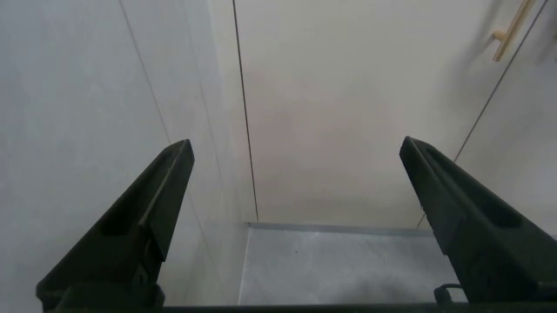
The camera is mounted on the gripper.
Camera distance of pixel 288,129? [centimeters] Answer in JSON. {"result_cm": 53.6}
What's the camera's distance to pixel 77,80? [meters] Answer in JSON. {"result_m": 0.153}
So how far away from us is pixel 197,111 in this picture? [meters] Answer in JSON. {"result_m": 0.350}
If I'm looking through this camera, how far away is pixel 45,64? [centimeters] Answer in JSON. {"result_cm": 13.4}
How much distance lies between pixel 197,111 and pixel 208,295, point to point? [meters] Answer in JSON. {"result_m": 0.265}
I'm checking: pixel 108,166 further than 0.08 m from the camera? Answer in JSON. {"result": true}
